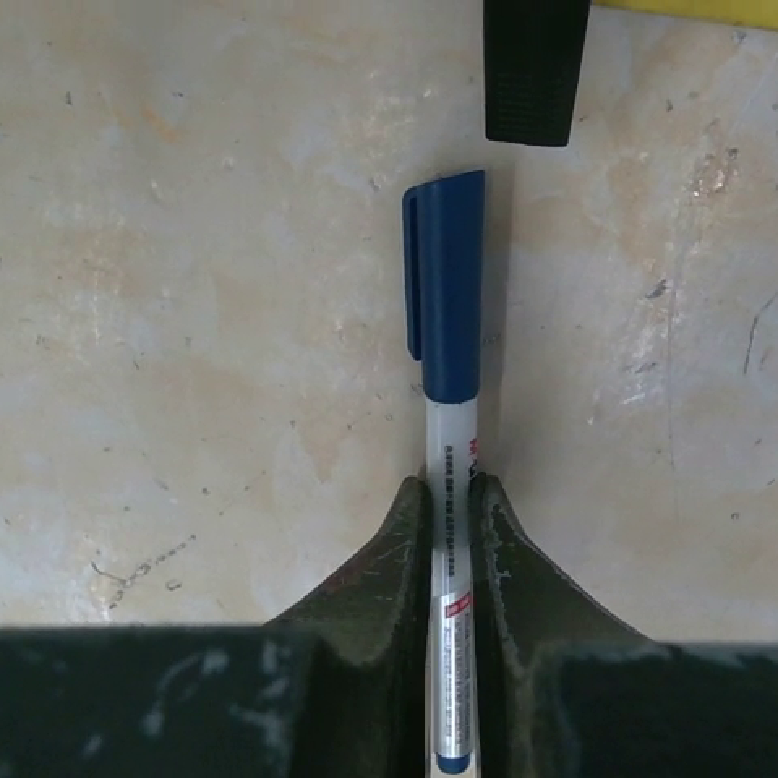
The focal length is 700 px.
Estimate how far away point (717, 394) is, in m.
0.141
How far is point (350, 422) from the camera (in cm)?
14.6
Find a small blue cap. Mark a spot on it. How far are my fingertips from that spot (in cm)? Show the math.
Where the fingertips would meet: at (458, 491), depth ≈ 14.9 cm
Small blue cap: at (444, 203), depth ≈ 11.8 cm
Ahead = object depth - fingertip depth = 11.8 - 14.9 = -3.1 cm
Right of the fingertips ≈ -0.1 cm
Down from the fingertips ≈ -5.2 cm
Distance = √(ahead² + right² + down²) = √((-3.1)² + (-0.1)² + (-5.2)²) = 6.1 cm
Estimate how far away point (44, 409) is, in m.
0.148
